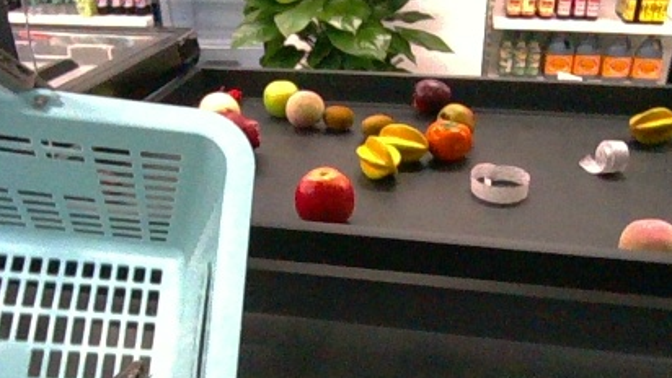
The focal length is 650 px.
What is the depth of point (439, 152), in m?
1.236
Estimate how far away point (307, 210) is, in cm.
100.5
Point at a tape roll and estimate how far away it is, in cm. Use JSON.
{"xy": [498, 180], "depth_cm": 113.1}
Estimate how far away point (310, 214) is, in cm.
100.7
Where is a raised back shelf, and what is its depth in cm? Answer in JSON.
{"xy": [517, 215], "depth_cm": 104.7}
